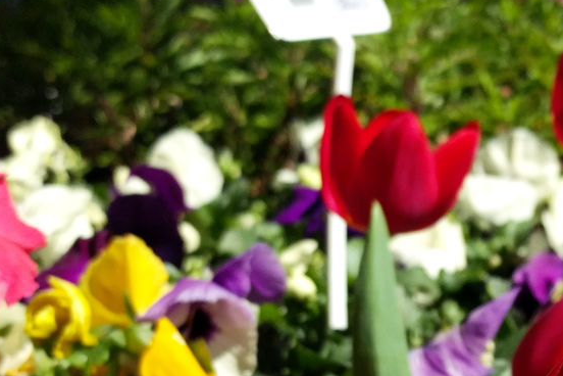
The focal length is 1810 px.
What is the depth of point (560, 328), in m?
0.552
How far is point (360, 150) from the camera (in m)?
0.644
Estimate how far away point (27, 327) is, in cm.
66.5
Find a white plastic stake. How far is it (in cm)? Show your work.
Position in the image: (333, 220)
Edge pixels: (335, 330), (345, 35)
Span in pixels = √((345 - 335)² + (330 - 35)²) = 295 px
True span ≈ 11.3 cm
Distance from the camera = focal length · true span / span in pixels = 1810 · 11.3 / 295 = 69.3 cm
